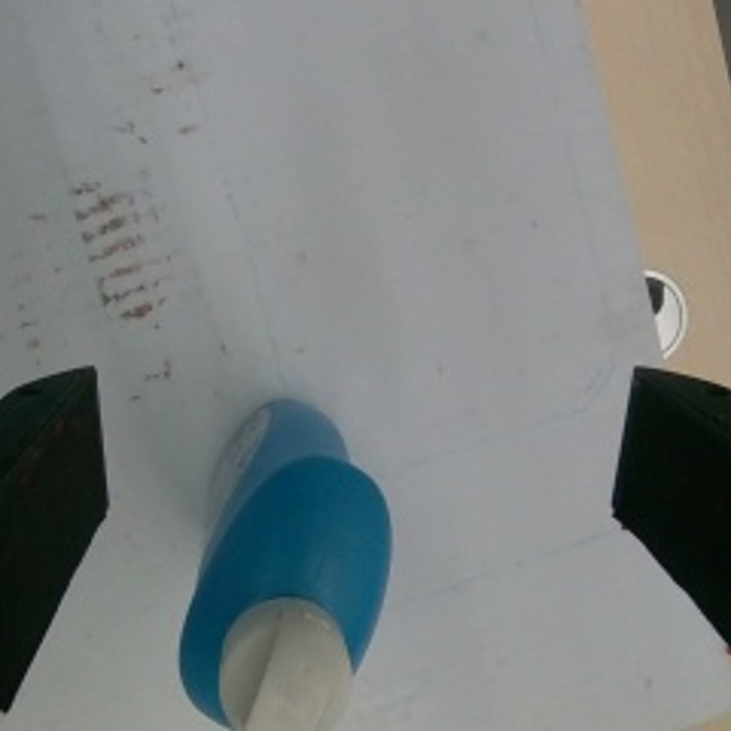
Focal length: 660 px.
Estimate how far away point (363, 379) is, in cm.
35.0
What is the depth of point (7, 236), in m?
0.330
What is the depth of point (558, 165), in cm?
35.1
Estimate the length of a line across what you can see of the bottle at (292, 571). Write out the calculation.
Physical size ≈ 5.2 cm
Endpoints: (205, 553), (384, 590)
Apparent size = √((384 - 205)² + (590 - 553)²) = 183 px
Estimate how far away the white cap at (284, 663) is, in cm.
15.8
